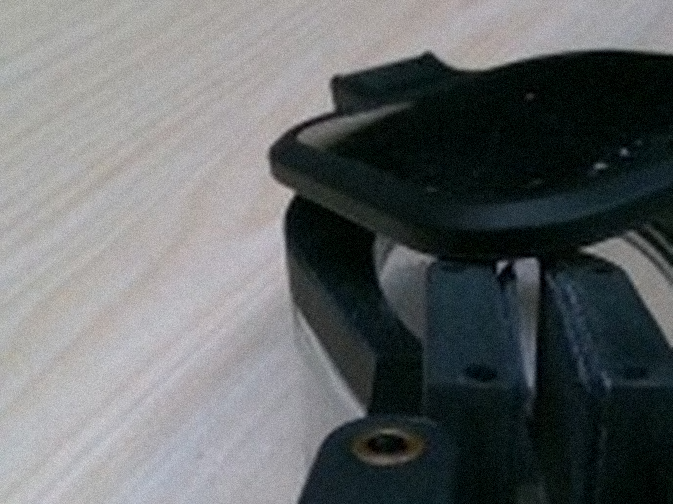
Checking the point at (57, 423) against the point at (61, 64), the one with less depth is the point at (57, 423).
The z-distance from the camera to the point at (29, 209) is 275 millimeters.
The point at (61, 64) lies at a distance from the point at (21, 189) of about 69 millimeters.
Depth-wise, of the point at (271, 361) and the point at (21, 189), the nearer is the point at (271, 361).
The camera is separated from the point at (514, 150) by 134 millimeters.
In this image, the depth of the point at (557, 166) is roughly 127 millimeters.
